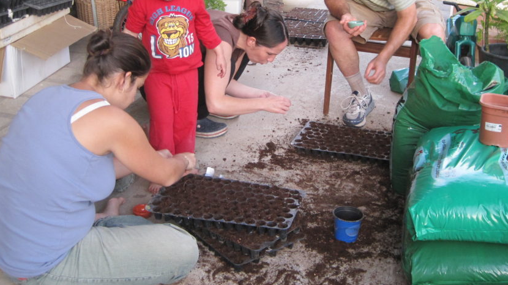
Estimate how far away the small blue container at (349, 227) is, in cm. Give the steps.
Edge pixels: (347, 206), (347, 243)
Physical span ≈ 16.9 cm
Span in pixels = 243 - 206 = 37 px
Focal length ≈ 570 px
Distance = focal length * physical span / span in pixels = 570 * 16.9 / 37 = 260.4 cm
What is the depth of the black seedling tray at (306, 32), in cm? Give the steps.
Edge pixels: (287, 30), (324, 34)
Physical span ≈ 33.4 cm
Span in pixels = sqrt((324 - 287)^2 + (34 - 30)^2) = 37 px
Distance = focal length * physical span / span in pixels = 570 * 33.4 / 37 = 514.5 cm
